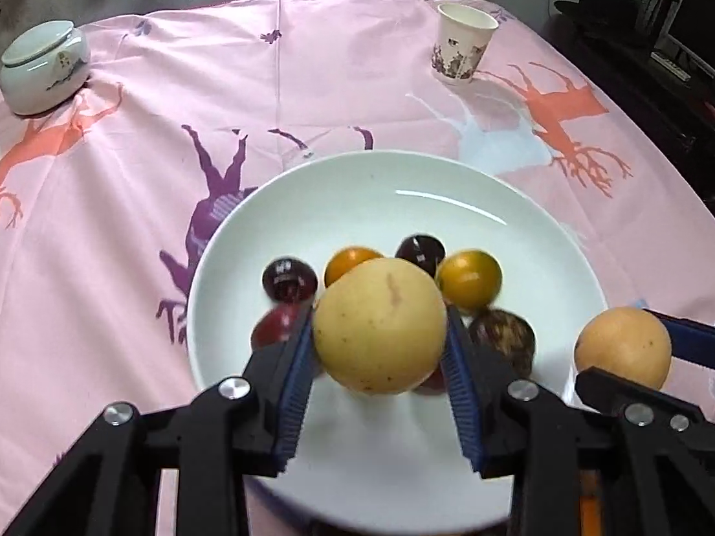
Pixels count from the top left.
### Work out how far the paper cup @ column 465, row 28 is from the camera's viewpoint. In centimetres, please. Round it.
39

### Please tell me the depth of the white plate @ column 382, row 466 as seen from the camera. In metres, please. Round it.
0.18

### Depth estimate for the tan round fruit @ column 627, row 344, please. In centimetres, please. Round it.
13

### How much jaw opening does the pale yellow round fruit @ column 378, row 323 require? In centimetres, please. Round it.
4

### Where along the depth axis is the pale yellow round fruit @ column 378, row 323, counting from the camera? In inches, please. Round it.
4

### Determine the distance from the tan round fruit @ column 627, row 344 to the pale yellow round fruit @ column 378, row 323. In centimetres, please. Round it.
10

